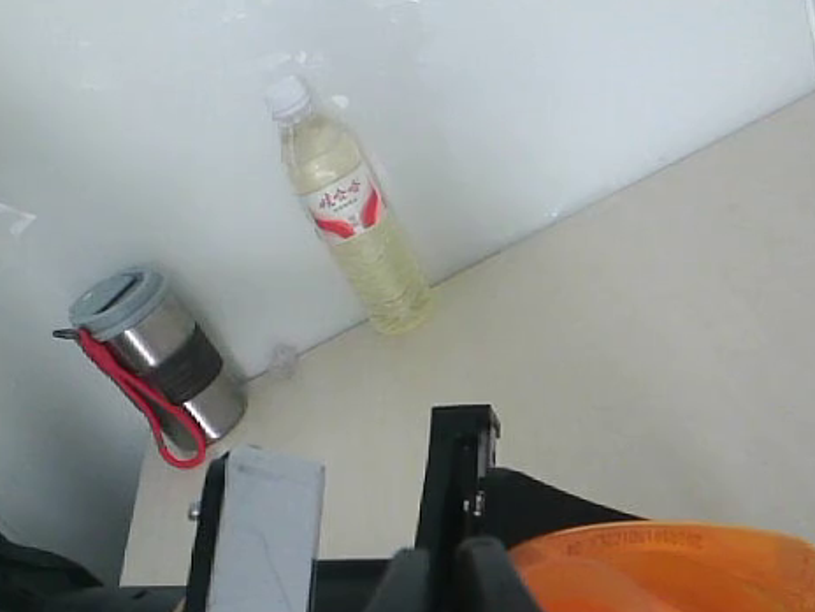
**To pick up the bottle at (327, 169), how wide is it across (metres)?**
0.058 m or so.

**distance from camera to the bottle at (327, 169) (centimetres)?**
The depth is 67.4 cm.

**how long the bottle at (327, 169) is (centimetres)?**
Looks like 23.5 cm.

